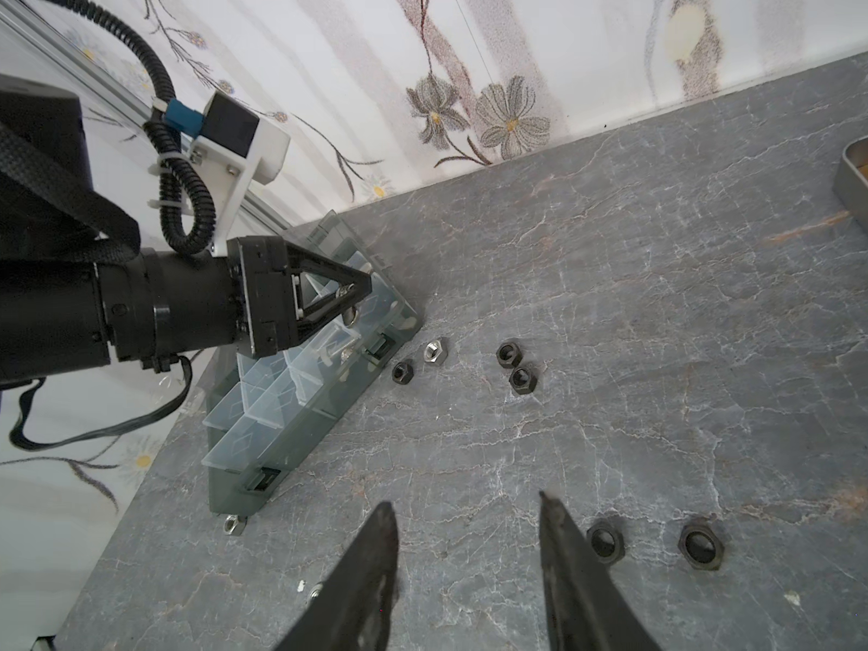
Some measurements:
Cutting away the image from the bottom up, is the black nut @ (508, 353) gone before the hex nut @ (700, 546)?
no
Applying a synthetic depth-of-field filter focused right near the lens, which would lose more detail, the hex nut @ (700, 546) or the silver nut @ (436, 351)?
the silver nut
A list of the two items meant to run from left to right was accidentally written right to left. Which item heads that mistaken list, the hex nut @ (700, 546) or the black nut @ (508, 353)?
the hex nut
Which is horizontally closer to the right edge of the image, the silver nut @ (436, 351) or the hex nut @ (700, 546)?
the hex nut
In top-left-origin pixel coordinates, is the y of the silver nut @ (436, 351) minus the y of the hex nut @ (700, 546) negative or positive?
negative
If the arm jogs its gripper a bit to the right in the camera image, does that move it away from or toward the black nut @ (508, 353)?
toward
